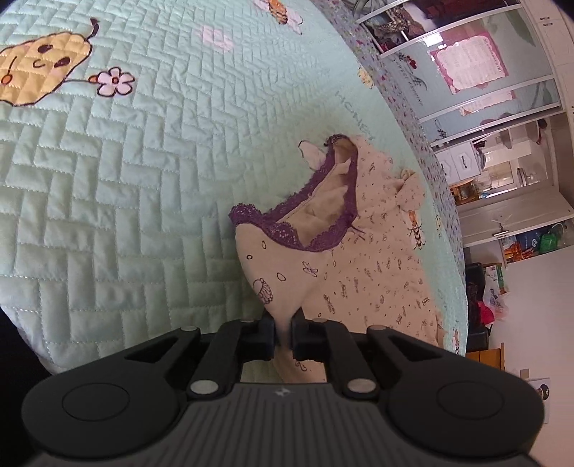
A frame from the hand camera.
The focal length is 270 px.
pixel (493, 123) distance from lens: 65 inches.
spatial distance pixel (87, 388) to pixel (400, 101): 52 inches.
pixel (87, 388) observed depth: 2 inches.
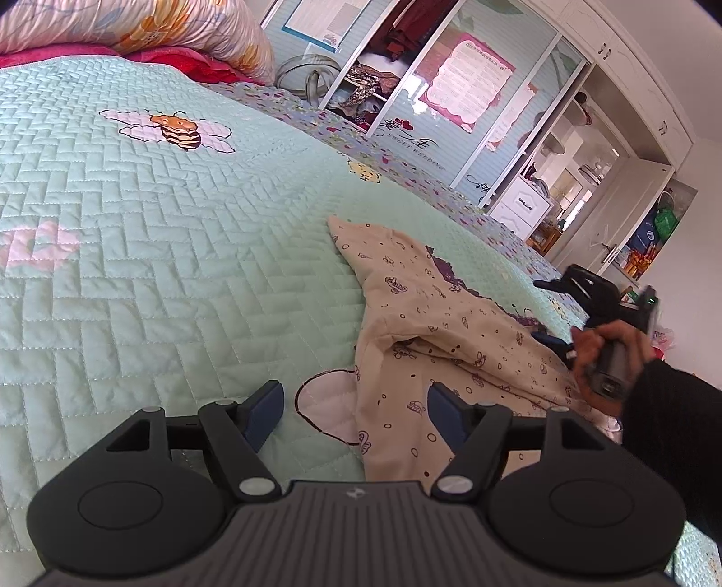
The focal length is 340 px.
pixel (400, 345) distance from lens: 9 inches.
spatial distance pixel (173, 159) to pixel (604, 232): 124 inches.
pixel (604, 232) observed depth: 90 inches.
